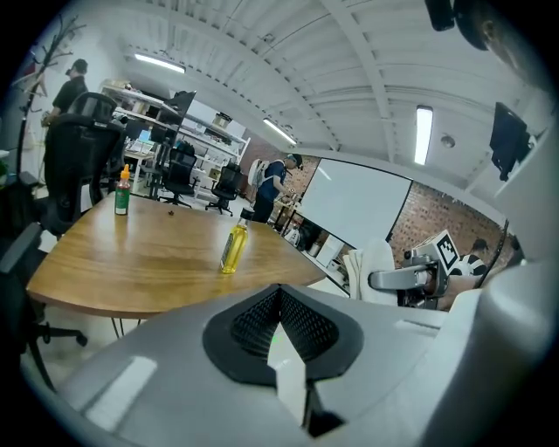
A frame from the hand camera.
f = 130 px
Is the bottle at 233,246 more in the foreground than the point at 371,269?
No.
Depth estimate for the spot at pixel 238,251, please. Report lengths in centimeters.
~37.6 centimetres.
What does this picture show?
A wide-angle view from a robot gripper of an office or workshop, with two bottles on a wooden table, black office chairs, a large whiteboard and people in the background.
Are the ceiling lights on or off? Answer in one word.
On
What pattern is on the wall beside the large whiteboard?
Exposed brick pattern
